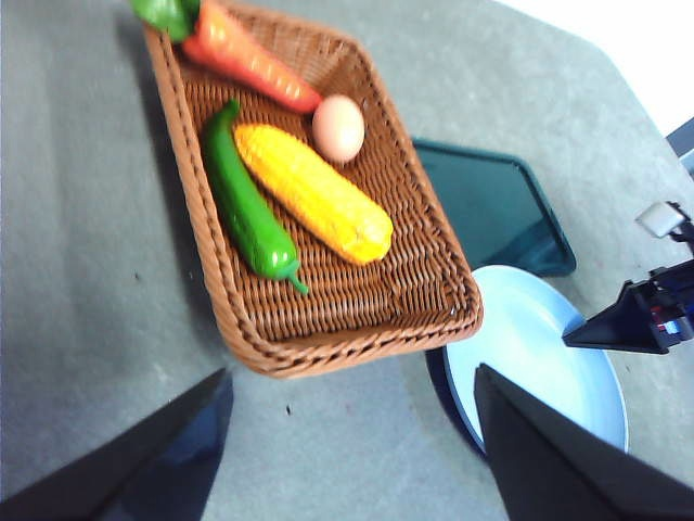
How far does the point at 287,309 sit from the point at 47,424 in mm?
148

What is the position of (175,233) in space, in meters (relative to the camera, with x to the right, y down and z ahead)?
(-0.122, -0.018, 0.335)

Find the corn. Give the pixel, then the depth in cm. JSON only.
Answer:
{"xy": [316, 194], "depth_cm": 34.8}

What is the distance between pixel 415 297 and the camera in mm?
378

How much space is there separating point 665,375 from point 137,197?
1.880 feet

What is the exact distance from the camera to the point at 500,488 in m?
0.106

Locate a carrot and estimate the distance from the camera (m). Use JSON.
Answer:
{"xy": [251, 60], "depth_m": 0.371}

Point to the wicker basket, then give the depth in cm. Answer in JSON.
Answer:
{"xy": [434, 294], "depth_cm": 37.3}

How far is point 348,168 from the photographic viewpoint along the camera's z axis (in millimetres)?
428

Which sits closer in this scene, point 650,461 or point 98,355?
point 98,355

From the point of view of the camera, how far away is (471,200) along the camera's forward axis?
1.740 feet

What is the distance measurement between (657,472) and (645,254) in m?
0.702

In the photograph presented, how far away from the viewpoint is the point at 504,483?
103 millimetres

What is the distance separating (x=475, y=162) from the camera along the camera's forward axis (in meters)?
0.573

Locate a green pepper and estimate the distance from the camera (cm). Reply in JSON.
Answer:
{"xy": [247, 207], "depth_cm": 32.0}

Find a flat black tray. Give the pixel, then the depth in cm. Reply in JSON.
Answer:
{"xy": [499, 207], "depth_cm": 55.2}

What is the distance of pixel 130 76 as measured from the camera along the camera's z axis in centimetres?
38.4

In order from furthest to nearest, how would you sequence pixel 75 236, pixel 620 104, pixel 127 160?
1. pixel 620 104
2. pixel 127 160
3. pixel 75 236

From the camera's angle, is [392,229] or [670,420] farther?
[670,420]

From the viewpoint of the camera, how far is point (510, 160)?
61.0cm

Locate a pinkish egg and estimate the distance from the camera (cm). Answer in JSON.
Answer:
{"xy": [338, 127], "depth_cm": 39.7}

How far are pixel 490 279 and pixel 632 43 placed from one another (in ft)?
2.977

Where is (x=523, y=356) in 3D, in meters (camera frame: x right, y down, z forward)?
(0.152, 0.086, 0.447)
